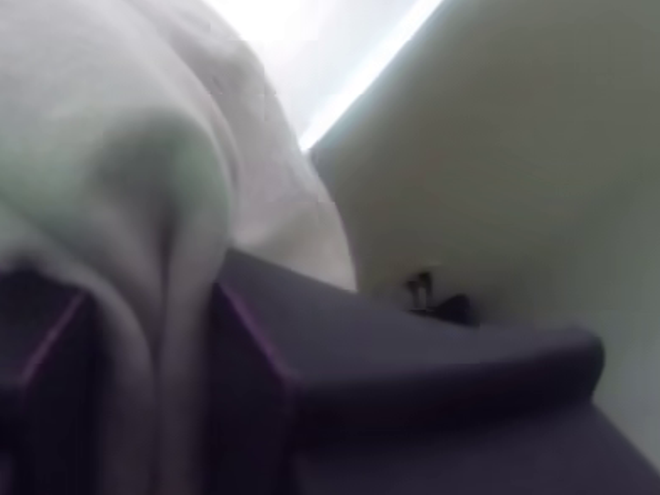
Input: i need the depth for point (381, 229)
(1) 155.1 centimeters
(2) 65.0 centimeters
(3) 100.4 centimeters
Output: (3) 100.4 centimeters
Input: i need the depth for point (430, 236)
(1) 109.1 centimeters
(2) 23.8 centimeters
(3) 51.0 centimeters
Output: (1) 109.1 centimeters
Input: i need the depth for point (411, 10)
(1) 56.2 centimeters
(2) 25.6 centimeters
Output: (1) 56.2 centimeters
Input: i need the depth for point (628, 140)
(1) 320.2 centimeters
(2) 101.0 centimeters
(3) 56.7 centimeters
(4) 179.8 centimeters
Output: (2) 101.0 centimeters
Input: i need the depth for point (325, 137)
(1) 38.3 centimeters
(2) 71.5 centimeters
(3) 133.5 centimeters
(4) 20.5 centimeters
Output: (2) 71.5 centimeters
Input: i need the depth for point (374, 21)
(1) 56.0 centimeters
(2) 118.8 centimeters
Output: (1) 56.0 centimeters
